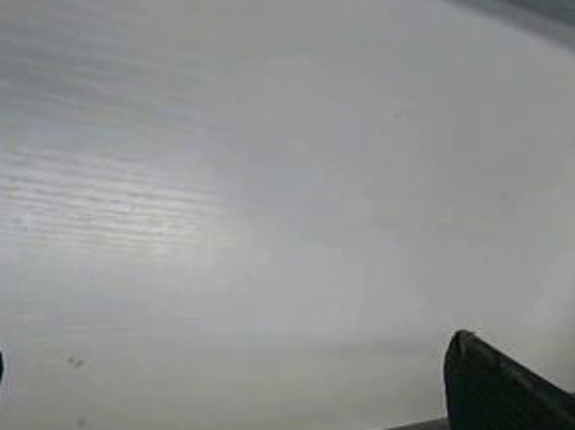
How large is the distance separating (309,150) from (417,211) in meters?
0.109

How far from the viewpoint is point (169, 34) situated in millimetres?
304

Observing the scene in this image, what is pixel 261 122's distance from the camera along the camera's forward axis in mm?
356

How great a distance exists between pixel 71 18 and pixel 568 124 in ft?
1.209

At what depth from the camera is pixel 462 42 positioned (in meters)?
0.420

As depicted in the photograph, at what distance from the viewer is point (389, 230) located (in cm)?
45.9

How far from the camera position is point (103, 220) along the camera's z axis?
0.325m

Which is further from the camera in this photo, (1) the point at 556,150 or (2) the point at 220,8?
(1) the point at 556,150

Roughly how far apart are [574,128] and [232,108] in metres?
0.294

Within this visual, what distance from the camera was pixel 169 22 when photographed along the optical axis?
11.87 inches

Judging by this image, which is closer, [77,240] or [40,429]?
[77,240]

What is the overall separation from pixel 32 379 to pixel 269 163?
0.489ft

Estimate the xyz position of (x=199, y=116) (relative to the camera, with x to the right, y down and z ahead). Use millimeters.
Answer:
(-38, -42, 332)

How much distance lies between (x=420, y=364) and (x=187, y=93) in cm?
32.0

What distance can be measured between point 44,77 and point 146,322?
0.138 meters

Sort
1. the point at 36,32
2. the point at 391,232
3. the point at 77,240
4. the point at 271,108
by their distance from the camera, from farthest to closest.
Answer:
the point at 391,232
the point at 271,108
the point at 77,240
the point at 36,32

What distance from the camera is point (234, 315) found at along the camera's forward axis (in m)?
0.407

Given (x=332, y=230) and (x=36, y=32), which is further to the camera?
(x=332, y=230)

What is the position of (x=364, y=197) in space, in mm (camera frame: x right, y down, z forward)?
(41, -9, 429)

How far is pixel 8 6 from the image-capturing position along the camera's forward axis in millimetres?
259

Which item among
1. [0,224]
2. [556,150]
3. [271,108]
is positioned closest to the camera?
[0,224]

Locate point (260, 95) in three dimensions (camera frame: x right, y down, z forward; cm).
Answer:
(-1.3, -5.3, 34.8)

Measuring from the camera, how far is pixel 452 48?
416 mm
